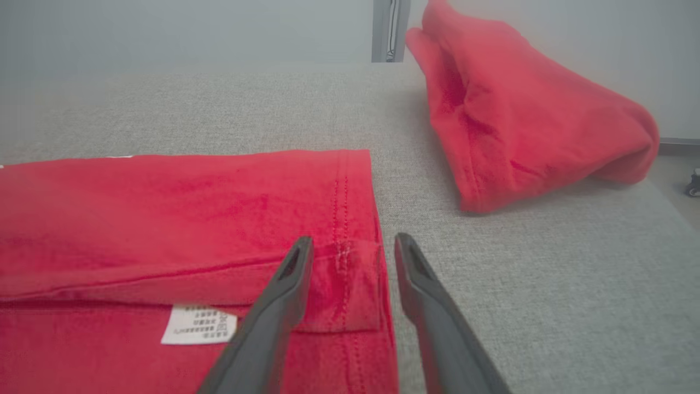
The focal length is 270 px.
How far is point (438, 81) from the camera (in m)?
0.163
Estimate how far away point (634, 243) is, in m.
0.142
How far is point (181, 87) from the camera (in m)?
0.253
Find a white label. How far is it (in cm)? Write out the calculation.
Location: (200, 324)
Opposite edges: (199, 307), (199, 344)
Apparent span = 344 - 307 = 37 px
Physical span ≈ 1.3 cm
Distance from the camera = focal length · physical span / apparent span = 270 · 1.3 / 37 = 9.5 cm
